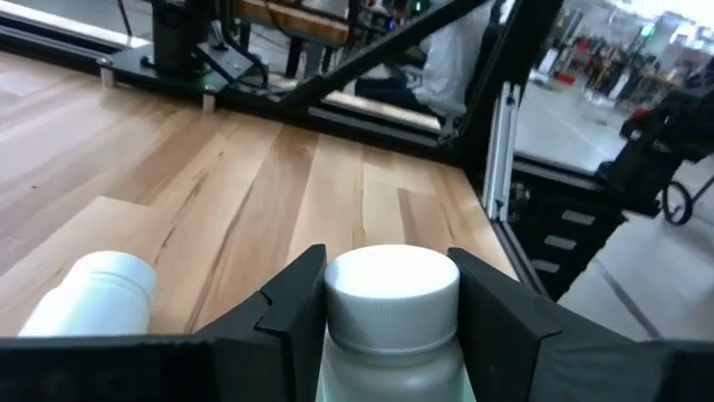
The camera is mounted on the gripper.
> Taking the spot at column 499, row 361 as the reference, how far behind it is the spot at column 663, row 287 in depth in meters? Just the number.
1.994
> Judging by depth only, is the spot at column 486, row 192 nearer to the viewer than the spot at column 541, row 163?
yes
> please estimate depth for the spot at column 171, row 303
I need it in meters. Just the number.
0.189
